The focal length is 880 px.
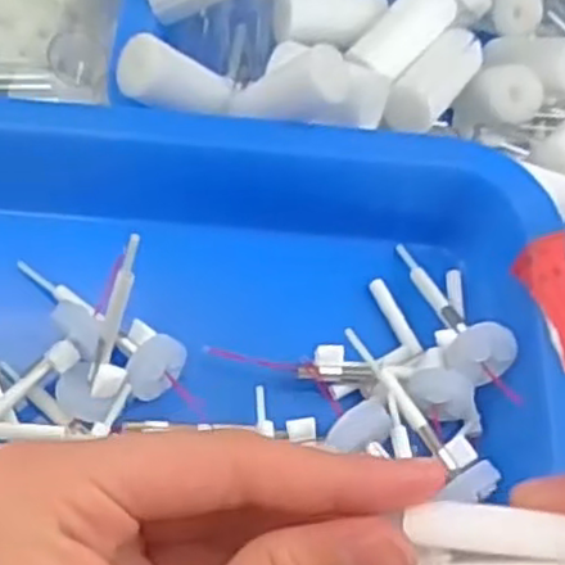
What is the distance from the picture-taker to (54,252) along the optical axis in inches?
12.52

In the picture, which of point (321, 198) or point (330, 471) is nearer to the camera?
point (330, 471)

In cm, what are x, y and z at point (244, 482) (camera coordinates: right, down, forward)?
(-0.7, 3.7, 16.0)

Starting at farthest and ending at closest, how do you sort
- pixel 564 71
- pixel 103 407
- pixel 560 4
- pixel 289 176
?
pixel 560 4
pixel 564 71
pixel 289 176
pixel 103 407

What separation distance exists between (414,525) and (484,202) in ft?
0.518

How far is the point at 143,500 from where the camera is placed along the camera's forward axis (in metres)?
0.156

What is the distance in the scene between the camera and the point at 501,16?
38.6 cm

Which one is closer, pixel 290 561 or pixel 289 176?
pixel 290 561

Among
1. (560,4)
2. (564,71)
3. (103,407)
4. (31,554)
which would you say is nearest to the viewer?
(31,554)

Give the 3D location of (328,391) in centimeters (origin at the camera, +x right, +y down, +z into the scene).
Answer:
(1.4, 3.5, 27.9)

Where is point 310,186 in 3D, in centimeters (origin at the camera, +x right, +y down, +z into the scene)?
(0.9, -3.2, 31.3)

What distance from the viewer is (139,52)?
0.992ft

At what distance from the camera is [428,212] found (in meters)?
0.309

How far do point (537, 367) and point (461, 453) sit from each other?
1.37 inches

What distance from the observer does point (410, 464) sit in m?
0.166

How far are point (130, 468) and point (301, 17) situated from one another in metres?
0.226

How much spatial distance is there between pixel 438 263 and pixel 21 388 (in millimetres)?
148

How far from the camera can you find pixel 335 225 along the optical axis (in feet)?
1.039

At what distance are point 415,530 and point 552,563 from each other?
26 millimetres

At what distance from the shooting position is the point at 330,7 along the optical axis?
0.344 metres

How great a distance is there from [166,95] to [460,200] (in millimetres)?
104

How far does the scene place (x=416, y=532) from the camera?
166 mm

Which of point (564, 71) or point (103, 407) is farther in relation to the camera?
point (564, 71)
